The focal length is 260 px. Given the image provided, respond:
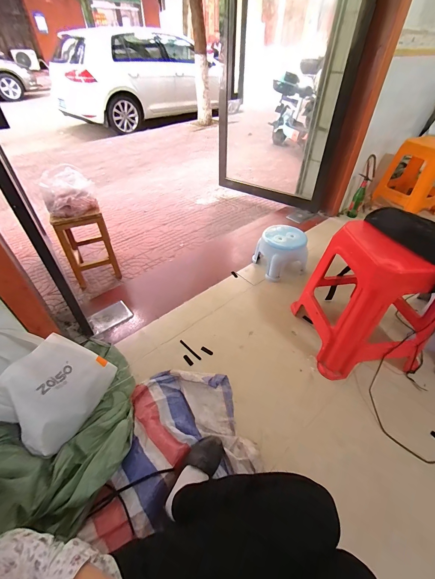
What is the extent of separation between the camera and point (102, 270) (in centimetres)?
142.8

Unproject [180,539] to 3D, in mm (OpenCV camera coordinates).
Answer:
(-58, 391, 401)

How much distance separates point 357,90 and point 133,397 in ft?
6.01

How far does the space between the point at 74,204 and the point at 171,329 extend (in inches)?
27.57

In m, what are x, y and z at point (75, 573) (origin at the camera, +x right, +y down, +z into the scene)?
(-0.149, 0.300, 0.271)

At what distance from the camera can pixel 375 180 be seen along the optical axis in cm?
183.0

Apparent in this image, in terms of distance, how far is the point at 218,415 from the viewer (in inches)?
34.09

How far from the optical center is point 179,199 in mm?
2150

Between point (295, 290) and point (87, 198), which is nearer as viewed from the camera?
point (87, 198)

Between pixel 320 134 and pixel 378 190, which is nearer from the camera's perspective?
pixel 320 134

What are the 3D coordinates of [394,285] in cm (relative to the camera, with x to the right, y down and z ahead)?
(50.1, -1.3, 72.5)

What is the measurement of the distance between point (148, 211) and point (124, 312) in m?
1.12

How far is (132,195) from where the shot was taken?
2.20 m

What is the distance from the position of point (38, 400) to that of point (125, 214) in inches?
59.34

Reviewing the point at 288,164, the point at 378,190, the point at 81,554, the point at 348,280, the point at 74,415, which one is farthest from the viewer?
the point at 288,164

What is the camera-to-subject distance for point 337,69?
141.1 cm

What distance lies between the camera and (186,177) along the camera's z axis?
2528 mm

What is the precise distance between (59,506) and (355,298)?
0.99m

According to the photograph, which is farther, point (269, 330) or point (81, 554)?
point (269, 330)

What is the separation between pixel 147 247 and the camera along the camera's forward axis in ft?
5.39

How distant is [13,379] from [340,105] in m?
1.94

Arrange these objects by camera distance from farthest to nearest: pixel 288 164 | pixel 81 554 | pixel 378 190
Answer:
pixel 288 164
pixel 378 190
pixel 81 554

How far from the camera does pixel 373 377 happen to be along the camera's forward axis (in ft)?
3.04
